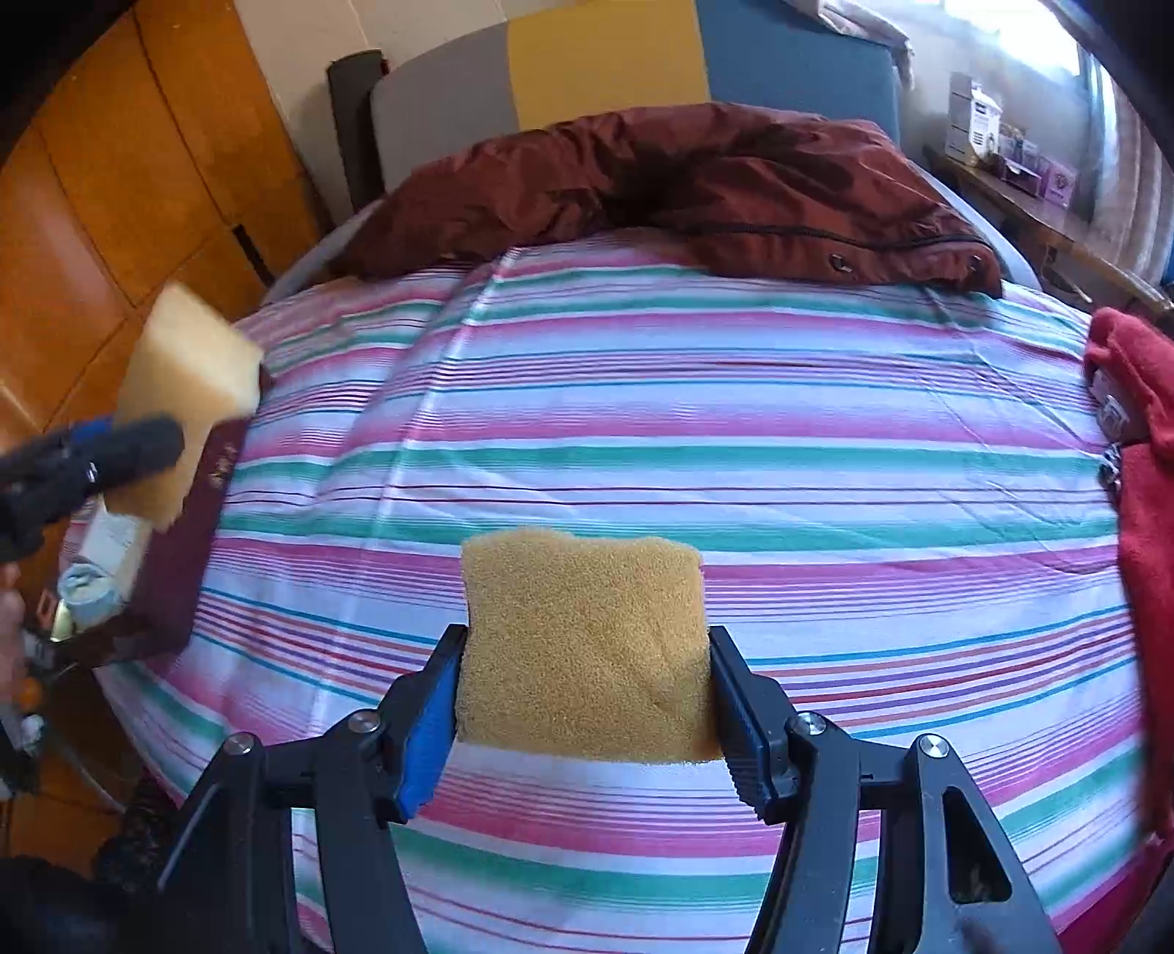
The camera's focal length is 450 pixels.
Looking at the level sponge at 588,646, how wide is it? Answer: 5.7 cm.
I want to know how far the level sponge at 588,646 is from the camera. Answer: 9.9 cm.
